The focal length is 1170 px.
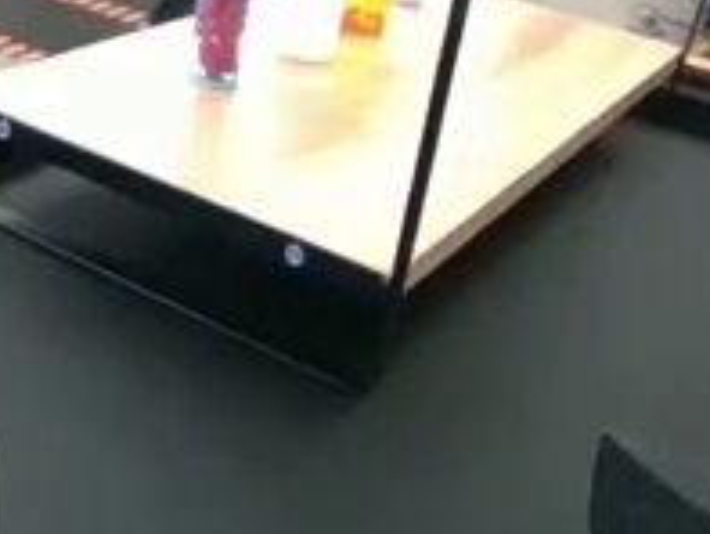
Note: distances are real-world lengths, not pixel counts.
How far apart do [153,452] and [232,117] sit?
16.0cm

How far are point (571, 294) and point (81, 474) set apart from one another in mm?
225

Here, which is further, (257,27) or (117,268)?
(257,27)

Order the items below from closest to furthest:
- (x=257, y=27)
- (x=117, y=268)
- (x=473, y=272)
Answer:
(x=117, y=268), (x=473, y=272), (x=257, y=27)

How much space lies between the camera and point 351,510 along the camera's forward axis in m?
0.323

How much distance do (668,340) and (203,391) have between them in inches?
7.54

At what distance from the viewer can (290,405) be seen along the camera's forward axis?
35.6 cm

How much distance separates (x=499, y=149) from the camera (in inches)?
18.79

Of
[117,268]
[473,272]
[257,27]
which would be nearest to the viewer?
[117,268]

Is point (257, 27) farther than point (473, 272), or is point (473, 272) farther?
point (257, 27)

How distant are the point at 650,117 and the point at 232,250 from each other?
0.322m

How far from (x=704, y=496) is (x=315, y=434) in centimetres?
26.1

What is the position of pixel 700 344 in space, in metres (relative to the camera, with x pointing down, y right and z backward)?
(0.029, 0.127, -0.460)

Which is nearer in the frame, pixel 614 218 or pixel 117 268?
pixel 117 268

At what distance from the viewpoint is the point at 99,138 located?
408 mm

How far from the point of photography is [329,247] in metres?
0.369

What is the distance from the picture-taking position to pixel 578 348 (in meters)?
0.432

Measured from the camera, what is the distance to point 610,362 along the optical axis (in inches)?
16.92

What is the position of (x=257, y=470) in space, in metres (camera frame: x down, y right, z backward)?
(0.058, -0.029, -0.330)

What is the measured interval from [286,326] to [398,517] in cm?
9.1

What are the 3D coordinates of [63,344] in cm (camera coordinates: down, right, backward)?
(2.5, -9.4, -36.3)

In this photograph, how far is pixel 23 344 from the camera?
1.179ft

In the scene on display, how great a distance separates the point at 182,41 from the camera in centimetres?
50.4
